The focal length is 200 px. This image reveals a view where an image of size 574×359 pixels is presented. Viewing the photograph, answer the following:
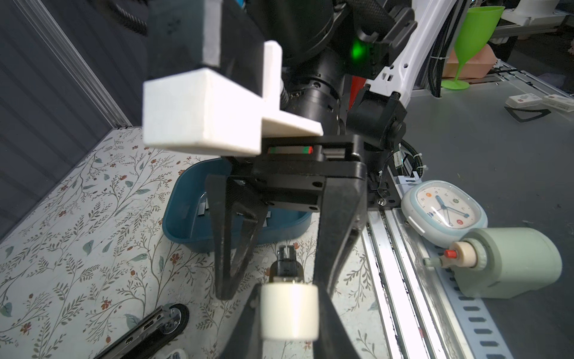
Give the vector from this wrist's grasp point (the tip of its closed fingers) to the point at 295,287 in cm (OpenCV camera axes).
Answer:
(0.4, -1.6, -2.4)

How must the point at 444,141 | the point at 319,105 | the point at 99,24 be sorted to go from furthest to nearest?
the point at 99,24 > the point at 444,141 > the point at 319,105

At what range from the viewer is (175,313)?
0.282m

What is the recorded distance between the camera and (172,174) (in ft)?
1.589

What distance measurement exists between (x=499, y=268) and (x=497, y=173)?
0.266 metres

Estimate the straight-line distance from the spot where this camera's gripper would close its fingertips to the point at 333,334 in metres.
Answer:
0.033

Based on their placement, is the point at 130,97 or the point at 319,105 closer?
the point at 319,105

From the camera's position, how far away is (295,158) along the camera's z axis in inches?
4.91

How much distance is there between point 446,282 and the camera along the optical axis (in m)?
0.275

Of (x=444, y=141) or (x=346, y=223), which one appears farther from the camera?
(x=444, y=141)

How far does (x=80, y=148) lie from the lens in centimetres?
60.1

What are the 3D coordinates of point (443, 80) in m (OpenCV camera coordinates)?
(0.481, -0.286, 0.619)

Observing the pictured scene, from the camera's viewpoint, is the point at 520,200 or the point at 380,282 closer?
the point at 380,282

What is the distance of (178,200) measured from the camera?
357 millimetres

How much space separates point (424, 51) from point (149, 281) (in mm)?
524

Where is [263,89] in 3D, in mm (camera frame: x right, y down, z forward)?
(-9, -32, 76)

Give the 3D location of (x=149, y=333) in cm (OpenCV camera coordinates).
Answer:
(-17.5, 18.3, 25.6)

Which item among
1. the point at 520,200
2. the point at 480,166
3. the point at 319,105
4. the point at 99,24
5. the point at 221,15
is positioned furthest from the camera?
the point at 99,24

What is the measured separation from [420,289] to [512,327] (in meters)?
0.096

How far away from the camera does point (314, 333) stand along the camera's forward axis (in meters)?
0.067

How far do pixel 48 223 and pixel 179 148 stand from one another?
599mm

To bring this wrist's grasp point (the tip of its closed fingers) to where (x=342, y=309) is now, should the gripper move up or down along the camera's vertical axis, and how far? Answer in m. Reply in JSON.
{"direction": "down", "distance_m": 0.112}

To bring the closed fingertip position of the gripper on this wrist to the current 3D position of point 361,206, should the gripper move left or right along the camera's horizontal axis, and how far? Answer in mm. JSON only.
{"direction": "right", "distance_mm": 42}

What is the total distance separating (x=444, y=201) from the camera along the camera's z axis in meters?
0.321

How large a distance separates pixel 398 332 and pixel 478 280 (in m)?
0.109

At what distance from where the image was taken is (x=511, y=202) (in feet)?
1.114

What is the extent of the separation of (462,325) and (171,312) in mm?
377
